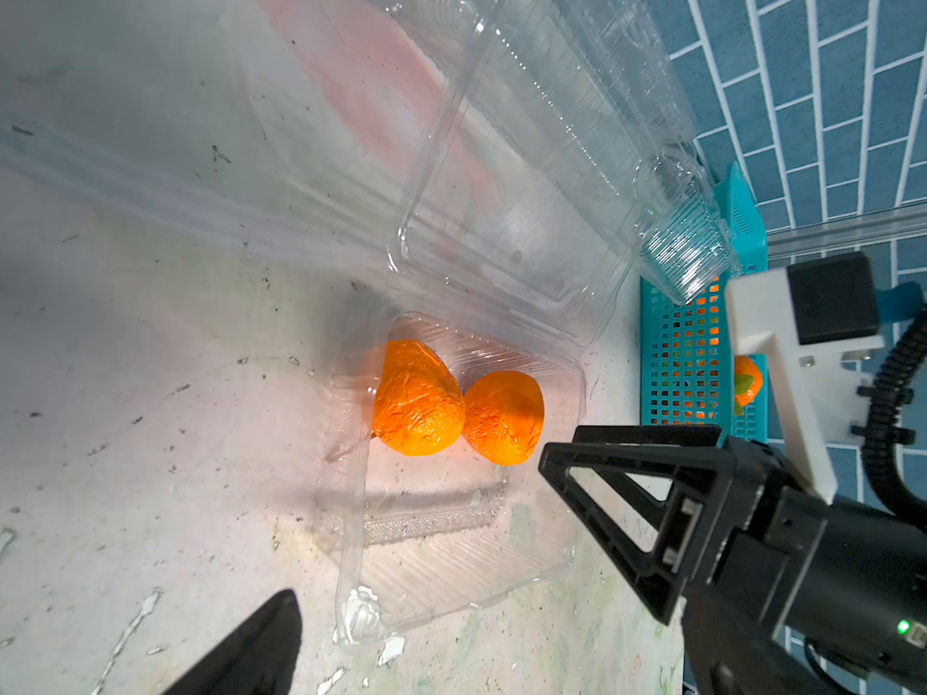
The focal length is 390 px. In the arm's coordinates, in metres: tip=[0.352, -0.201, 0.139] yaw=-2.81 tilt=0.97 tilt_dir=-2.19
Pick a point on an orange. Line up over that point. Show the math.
Orange: pixel (418, 407)
Going straight down, the gripper lands at: (280, 494)
Error right in the picture: about 0.042 m
Error up in the picture: about 0.035 m
Picture right, in the arm's axes = (cos(yaw), sin(yaw)) = (cos(-2.81), sin(-2.81)) = (-0.946, -0.326)
Picture up, in the arm's axes = (-sin(yaw), cos(yaw)) = (0.326, -0.946)
Move = error right * picture right + error up * picture up = 0.042 * (-0.946, -0.326) + 0.035 * (0.326, -0.946) = (-0.028, -0.047) m
Goal = tip + move = (0.352, -0.201) + (-0.028, -0.047) = (0.324, -0.248) m
Distance to move = sqrt((-0.028)^2 + (-0.047)^2) = 0.055 m
Lined up already (within 0.02 m)? 0.055 >= 0.02, so no
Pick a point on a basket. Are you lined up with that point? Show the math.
Basket: pixel (686, 341)
Going straight down, the gripper lands at: (280, 494)
Error right in the picture: about 0.405 m
Error up in the picture: about 0.088 m
Picture right, in the arm's axes = (cos(yaw), sin(yaw)) = (cos(-2.81), sin(-2.81)) = (-0.946, -0.326)
Picture up, in the arm's axes = (-sin(yaw), cos(yaw)) = (0.326, -0.946)
Move = error right * picture right + error up * picture up = 0.405 * (-0.946, -0.326) + 0.088 * (0.326, -0.946) = (-0.354, -0.215) m
Goal = tip + move = (0.352, -0.201) + (-0.354, -0.215) = (-0.002, -0.416) m
Distance to move = sqrt((-0.354)^2 + (-0.215)^2) = 0.414 m
Lined up (within 0.02 m)? 0.414 >= 0.02, so no
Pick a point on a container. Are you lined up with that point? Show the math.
Container: pixel (448, 147)
Going straight down, the gripper lands at: (280, 494)
Error right in the picture: about 0.097 m
Error up in the picture: about 0.189 m
Picture right, in the arm's axes = (cos(yaw), sin(yaw)) = (cos(-2.81), sin(-2.81)) = (-0.946, -0.326)
Picture up, in the arm's axes = (-sin(yaw), cos(yaw)) = (0.326, -0.946)
Move = error right * picture right + error up * picture up = 0.097 * (-0.946, -0.326) + 0.189 * (0.326, -0.946) = (-0.030, -0.210) m
Goal = tip + move = (0.352, -0.201) + (-0.030, -0.210) = (0.322, -0.411) m
Distance to move = sqrt((-0.030)^2 + (-0.210)^2) = 0.212 m
Lined up (within 0.02 m)? 0.212 >= 0.02, so no
